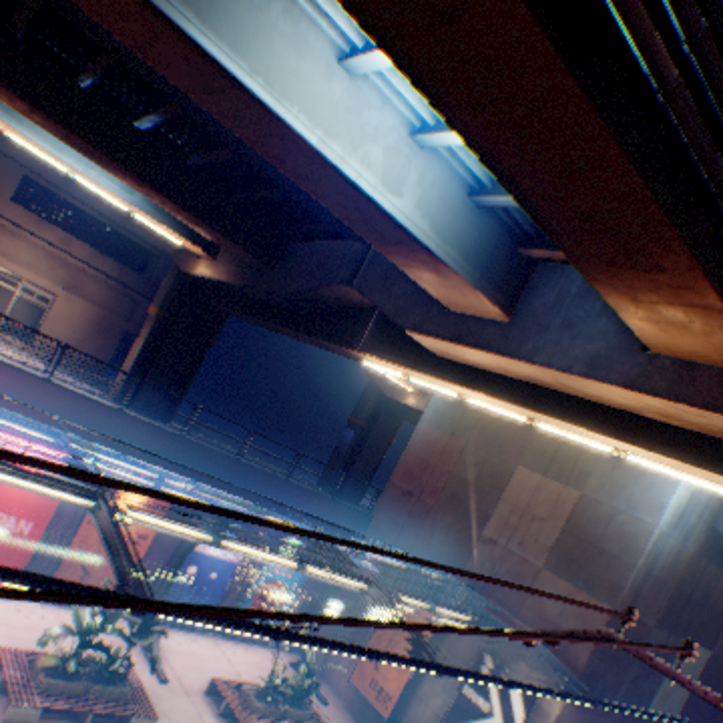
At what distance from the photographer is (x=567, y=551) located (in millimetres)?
21557

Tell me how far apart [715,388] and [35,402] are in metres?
18.8

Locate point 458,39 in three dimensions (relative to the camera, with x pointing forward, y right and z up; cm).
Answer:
(662, 93, 299)

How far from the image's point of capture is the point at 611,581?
65.6ft

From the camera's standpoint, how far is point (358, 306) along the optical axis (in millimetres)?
20892

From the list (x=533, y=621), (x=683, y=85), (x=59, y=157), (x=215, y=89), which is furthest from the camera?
(x=59, y=157)

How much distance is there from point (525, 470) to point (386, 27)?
1986 centimetres

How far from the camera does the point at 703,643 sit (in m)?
24.3

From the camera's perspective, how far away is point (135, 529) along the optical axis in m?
22.6

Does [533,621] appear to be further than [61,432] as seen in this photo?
Yes

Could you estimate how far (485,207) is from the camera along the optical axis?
1286 cm

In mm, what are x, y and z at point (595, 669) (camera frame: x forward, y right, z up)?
(19856, 7749, -10193)

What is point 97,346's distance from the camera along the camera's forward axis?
135 ft

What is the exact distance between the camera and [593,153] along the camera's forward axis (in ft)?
23.4

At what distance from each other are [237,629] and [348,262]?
12.7 meters

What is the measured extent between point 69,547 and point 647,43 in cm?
2182

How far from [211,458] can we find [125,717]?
9.64 metres

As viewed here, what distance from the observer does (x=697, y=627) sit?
2358 centimetres

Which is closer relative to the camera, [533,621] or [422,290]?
[422,290]

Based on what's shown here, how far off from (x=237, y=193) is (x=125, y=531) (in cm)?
1414

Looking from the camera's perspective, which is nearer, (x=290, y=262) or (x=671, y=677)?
(x=671, y=677)

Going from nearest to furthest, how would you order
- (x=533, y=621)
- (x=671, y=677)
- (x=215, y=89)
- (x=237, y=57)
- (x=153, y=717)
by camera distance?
1. (x=671, y=677)
2. (x=237, y=57)
3. (x=215, y=89)
4. (x=153, y=717)
5. (x=533, y=621)

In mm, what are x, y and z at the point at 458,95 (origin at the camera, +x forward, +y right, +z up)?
(7469, 1065, 2817)
